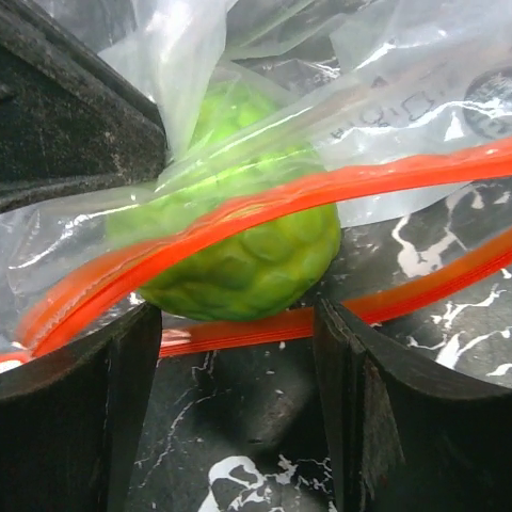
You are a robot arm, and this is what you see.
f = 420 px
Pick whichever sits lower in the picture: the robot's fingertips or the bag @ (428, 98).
the robot's fingertips

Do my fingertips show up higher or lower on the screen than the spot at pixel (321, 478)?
higher

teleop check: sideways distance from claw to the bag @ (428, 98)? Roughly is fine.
0.07 m to the right

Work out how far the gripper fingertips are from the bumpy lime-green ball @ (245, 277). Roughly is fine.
0.04 m

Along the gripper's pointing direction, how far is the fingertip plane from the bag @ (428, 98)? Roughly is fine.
0.06 m

